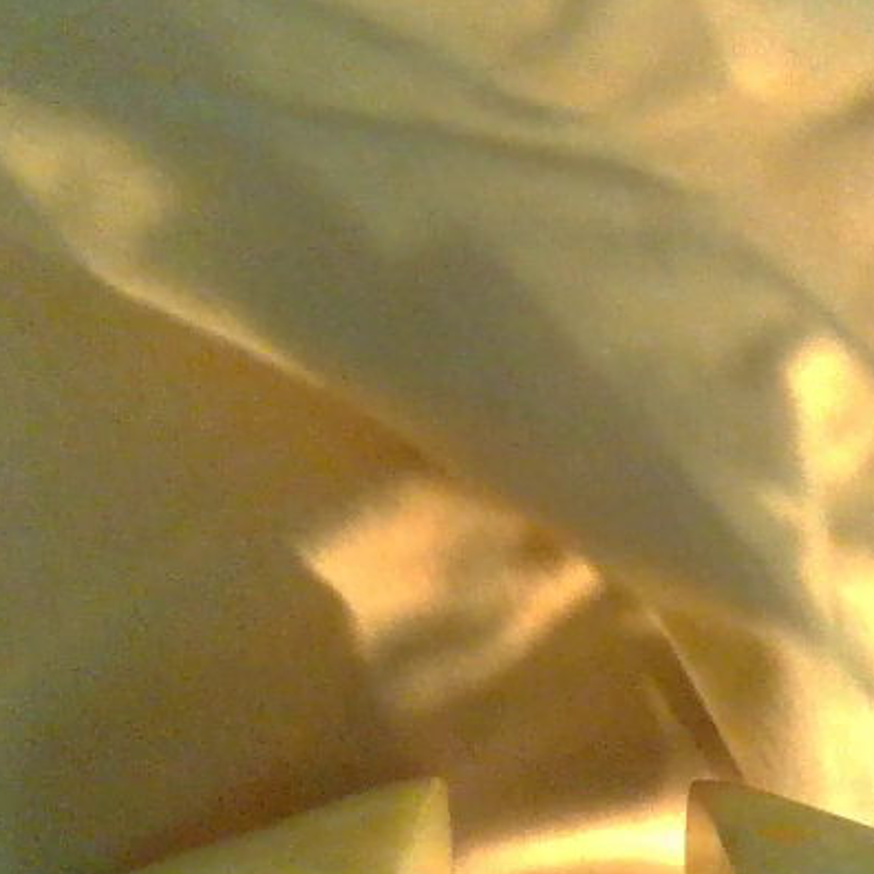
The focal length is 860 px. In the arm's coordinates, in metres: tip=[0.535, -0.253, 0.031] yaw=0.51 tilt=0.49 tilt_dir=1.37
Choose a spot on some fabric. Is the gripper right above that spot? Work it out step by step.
Fabric: at (566, 400)
Spot straight below the gripper: (548, 801)
Gap right in the image ≈ 0.003 m
Gap up in the image ≈ 0.046 m
Image right, in the arm's axes = (cos(yaw), sin(yaw)) = (cos(0.51), sin(0.51)) = (0.873, 0.488)
Image up, in the arm's axes = (-sin(yaw), cos(yaw)) = (-0.488, 0.873)
Move = gap right * image right + gap up * image up = 0.003 * (0.873, 0.488) + 0.046 * (-0.488, 0.873) = (-0.020, 0.042) m
Target = tip + move = (0.535, -0.253) + (-0.020, 0.042) = (0.515, -0.211) m
Distance to move = sqrt((-0.020)^2 + 0.042^2) = 0.047 m
Lined up (within 0.02 m)? 0.047 >= 0.02, so no
